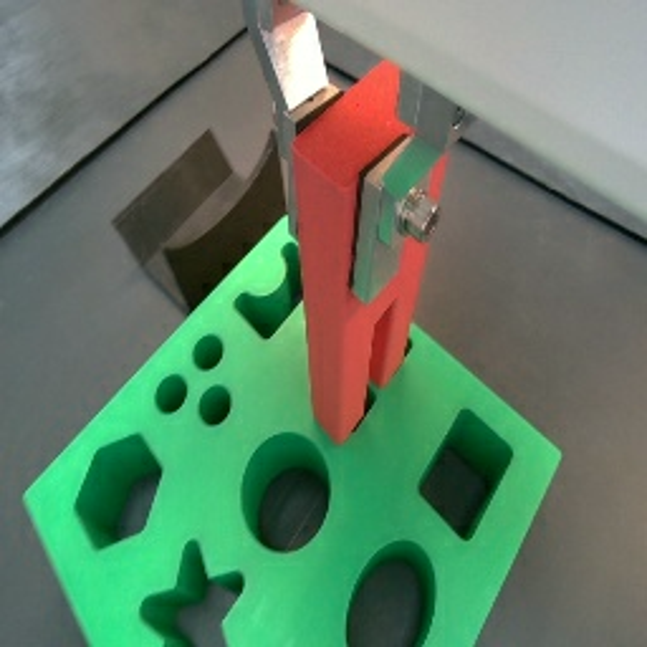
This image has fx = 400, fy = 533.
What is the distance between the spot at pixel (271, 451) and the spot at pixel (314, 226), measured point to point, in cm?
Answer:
roughly 15.1 cm
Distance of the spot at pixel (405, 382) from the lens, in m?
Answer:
roughly 0.252 m
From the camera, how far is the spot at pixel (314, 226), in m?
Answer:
roughly 0.132 m
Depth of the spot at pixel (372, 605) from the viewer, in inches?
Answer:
roughly 9.5 in
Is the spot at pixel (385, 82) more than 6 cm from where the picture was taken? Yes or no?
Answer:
yes
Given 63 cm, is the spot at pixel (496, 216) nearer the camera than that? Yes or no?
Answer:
yes
